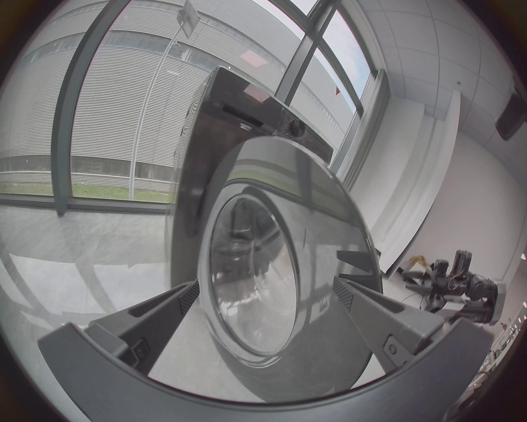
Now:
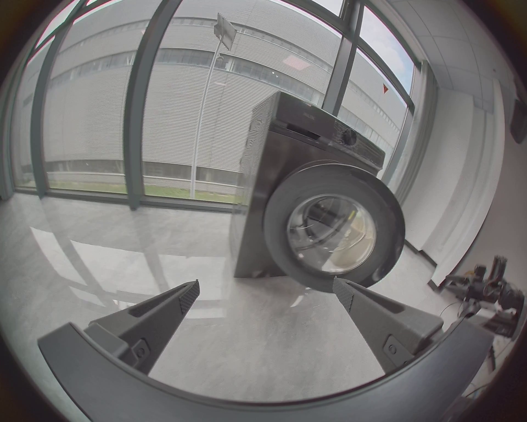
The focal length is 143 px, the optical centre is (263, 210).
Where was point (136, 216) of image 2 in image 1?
[63, 223]
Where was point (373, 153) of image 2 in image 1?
[321, 148]
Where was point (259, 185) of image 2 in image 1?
[186, 178]
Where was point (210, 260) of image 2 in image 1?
[145, 271]
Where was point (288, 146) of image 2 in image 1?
[223, 132]
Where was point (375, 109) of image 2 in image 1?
[325, 110]
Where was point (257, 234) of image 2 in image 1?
[191, 239]
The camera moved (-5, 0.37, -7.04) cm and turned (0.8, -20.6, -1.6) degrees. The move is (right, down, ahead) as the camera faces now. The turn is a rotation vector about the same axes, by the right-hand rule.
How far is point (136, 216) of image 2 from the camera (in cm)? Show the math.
Match in image 1: (63, 223)
Lens distortion: too large to triangulate
Depth by eye ~ 86.8 cm
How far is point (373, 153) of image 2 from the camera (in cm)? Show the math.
Match in image 1: (321, 148)
Lens distortion: too large to triangulate
Depth by eye ~ 49.4 cm
